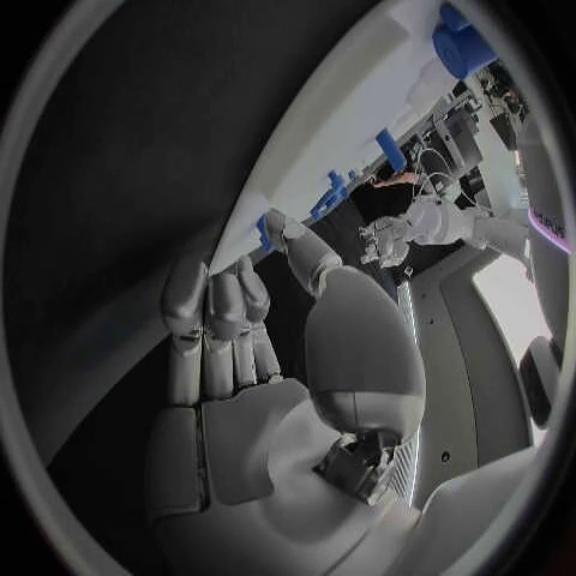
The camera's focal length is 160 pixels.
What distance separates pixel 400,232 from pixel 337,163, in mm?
Close to 338 millimeters.
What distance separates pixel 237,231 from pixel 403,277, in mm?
Close to 3256 millimeters.
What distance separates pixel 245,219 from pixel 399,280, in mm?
Close to 3265 millimeters.
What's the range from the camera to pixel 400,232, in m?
0.345 meters or so.
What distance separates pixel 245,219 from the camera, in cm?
Its depth is about 11.2 centimeters.
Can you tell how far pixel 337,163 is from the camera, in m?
Close to 0.122 meters.
